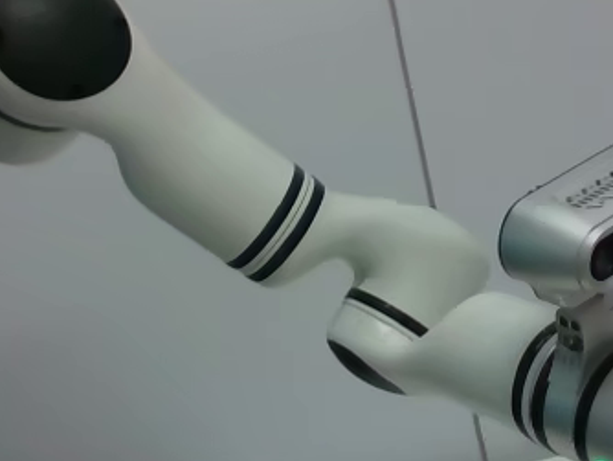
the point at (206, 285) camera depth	88.1 centimetres
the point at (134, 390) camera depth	89.0 centimetres
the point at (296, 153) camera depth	87.9 centimetres
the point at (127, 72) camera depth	54.6 centimetres
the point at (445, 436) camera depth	89.8 centimetres
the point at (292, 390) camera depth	89.2 centimetres
